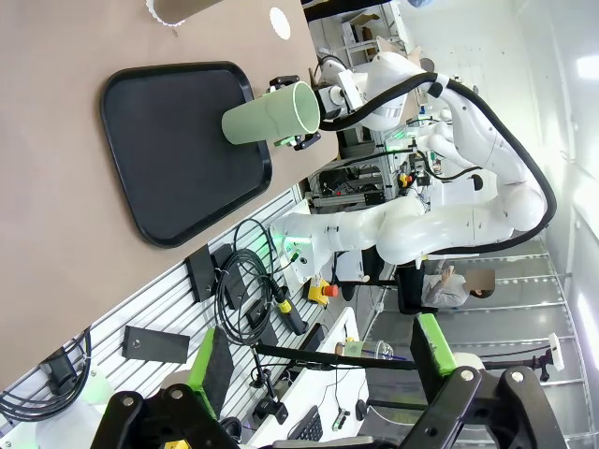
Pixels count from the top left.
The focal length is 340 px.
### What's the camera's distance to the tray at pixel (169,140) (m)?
Roughly 0.478 metres from the viewpoint.

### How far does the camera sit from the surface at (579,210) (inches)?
Maybe 129.4 inches.

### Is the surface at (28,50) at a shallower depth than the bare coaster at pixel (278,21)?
Yes.

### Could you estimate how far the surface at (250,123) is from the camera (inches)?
That's 21.6 inches.

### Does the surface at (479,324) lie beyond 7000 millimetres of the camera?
No.

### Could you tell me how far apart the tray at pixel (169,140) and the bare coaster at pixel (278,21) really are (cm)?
Roughly 52.0 centimetres.

